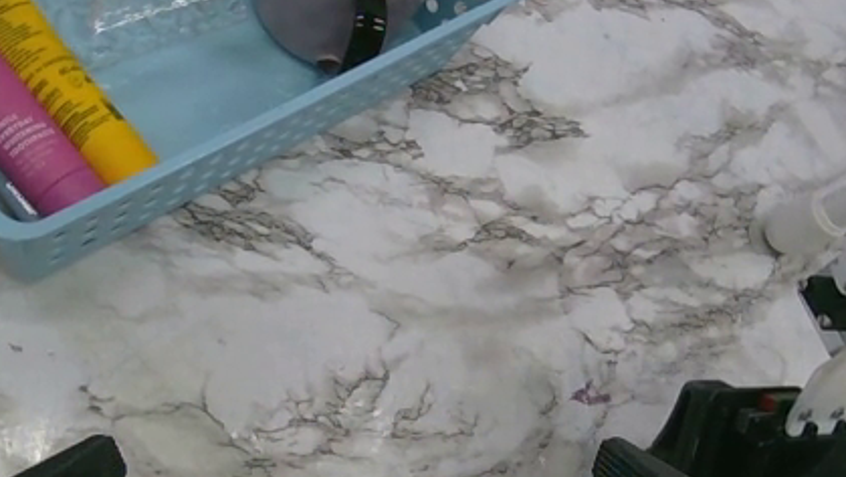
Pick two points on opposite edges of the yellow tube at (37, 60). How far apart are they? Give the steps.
Real span ≈ 2.6 cm
Edge pixels: (18, 75), (63, 41)
Span in the image = √((63 - 18)² + (75 - 41)²) = 56 px
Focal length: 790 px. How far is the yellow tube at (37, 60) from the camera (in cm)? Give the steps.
Distance = focal length · real span / span in the image = 790 · 2.6 / 56 = 36.7 cm
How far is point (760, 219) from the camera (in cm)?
55.1
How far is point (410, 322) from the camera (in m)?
0.422
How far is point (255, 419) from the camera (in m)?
0.377
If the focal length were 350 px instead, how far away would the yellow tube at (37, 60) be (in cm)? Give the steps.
Distance = focal length · real span / span in the image = 350 · 2.6 / 56 = 16.2 cm
